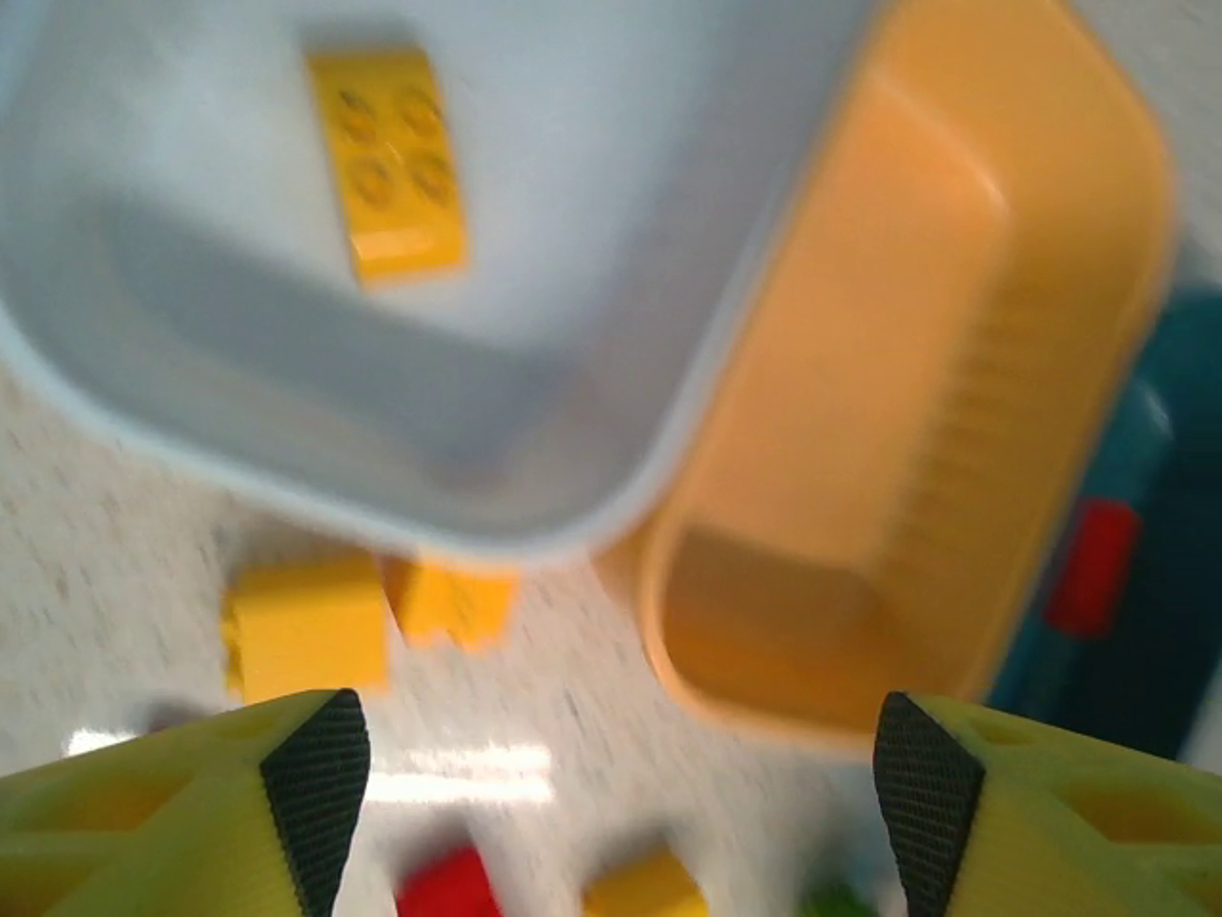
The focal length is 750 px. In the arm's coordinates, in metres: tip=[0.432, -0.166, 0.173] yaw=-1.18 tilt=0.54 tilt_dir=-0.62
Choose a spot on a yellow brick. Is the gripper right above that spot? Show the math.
Yellow brick: pixel (655, 887)
Spot straight below the gripper: (442, 531)
Error right in the picture: about 0.087 m
Error up in the picture: about -0.173 m
Picture right, in the arm's axes = (cos(yaw), sin(yaw)) = (cos(-1.18), sin(-1.18)) = (0.381, -0.925)
Picture up, in the arm's axes = (-sin(yaw), cos(yaw)) = (0.925, 0.381)
Move = error right * picture right + error up * picture up = 0.087 * (0.381, -0.925) + (-0.173) * (0.925, 0.381) = (-0.127, -0.146) m
New position = tip + move = (0.432, -0.166) + (-0.127, -0.146) = (0.305, -0.312) m
Length of the move = sqrt((-0.127)^2 + (-0.146)^2) = 0.194 m
Lined up (within 0.02 m)? 0.194 >= 0.02, so no
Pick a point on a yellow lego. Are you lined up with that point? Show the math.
Yellow lego: pixel (379, 100)
Spot straight below the gripper: (442, 531)
Error right in the picture: about -0.003 m
Error up in the picture: about 0.106 m
Picture right, in the arm's axes = (cos(yaw), sin(yaw)) = (cos(-1.18), sin(-1.18)) = (0.381, -0.925)
Picture up, in the arm's axes = (-sin(yaw), cos(yaw)) = (0.925, 0.381)
Move = error right * picture right + error up * picture up = -0.003 * (0.381, -0.925) + 0.106 * (0.925, 0.381) = (0.097, 0.043) m
New position = tip + move = (0.432, -0.166) + (0.097, 0.043) = (0.529, -0.123) m
Length of the move = sqrt(0.097^2 + 0.043^2) = 0.106 m
Lined up (within 0.02 m)? 0.106 >= 0.02, so no
